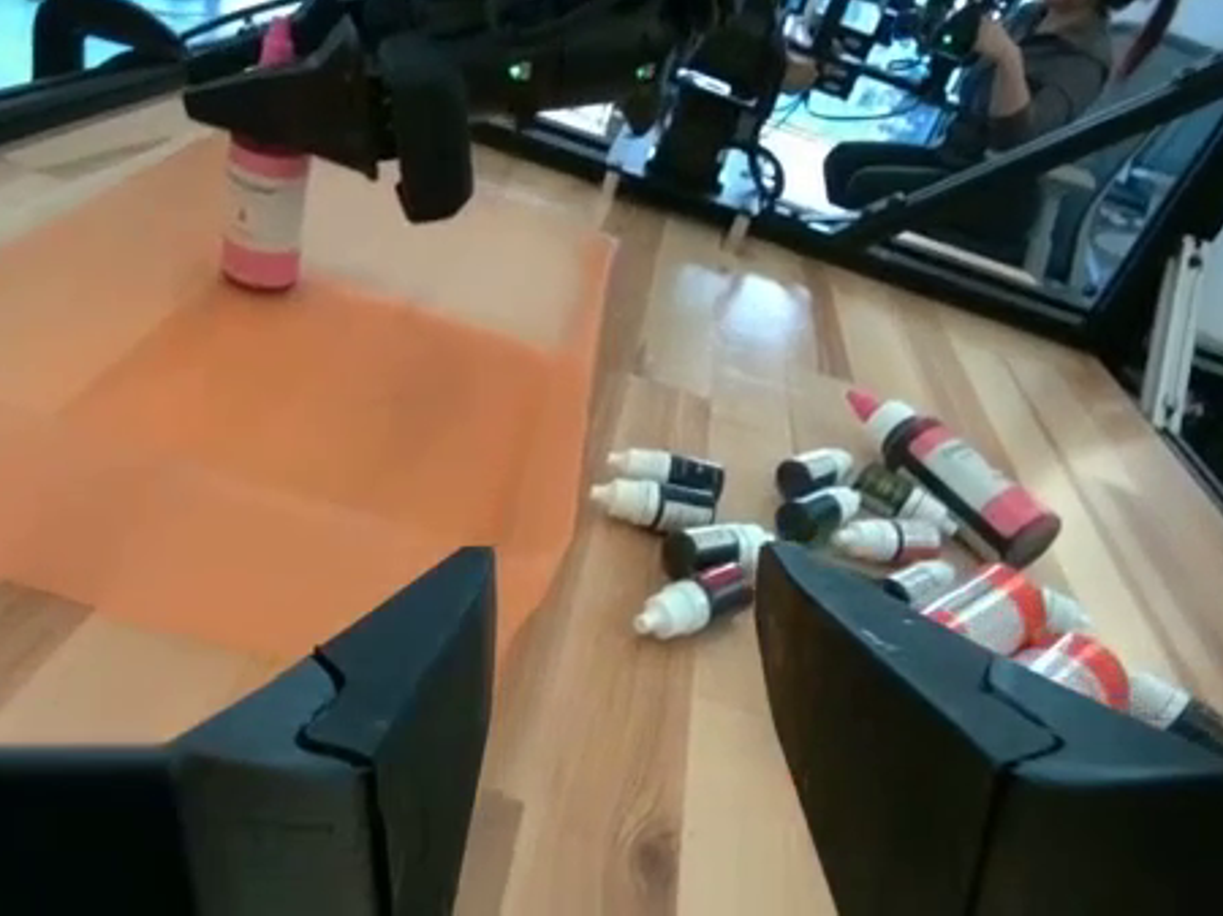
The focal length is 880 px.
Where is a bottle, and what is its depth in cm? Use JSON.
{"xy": [1009, 523], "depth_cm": 38.0}
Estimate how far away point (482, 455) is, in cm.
36.1
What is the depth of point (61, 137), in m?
0.496
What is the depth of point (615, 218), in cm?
64.8
